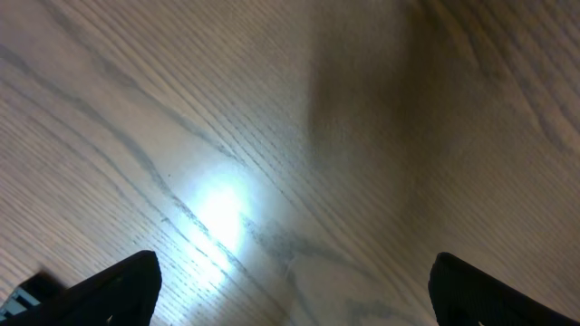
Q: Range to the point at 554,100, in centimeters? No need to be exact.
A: 24
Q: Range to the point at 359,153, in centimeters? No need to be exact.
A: 25
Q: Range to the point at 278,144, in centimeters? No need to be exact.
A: 24
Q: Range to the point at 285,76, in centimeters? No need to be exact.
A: 24
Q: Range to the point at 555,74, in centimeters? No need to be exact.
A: 23
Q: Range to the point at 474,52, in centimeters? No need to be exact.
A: 23
